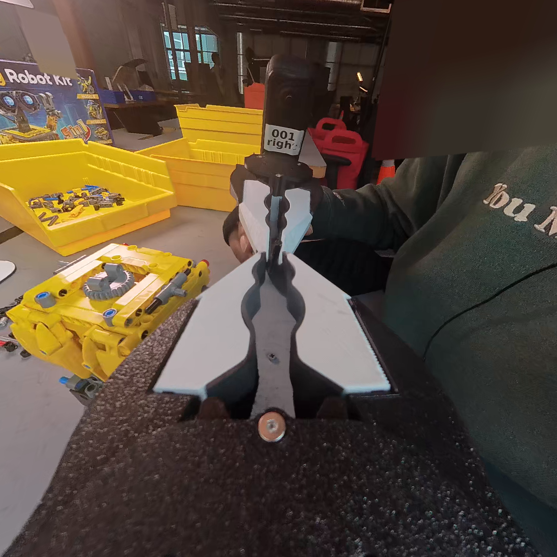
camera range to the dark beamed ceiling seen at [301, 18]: 434.3cm
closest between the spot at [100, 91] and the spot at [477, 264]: the spot at [477, 264]
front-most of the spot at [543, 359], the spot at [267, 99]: the spot at [543, 359]
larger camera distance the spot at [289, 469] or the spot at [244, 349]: the spot at [244, 349]
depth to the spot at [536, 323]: 13.7cm
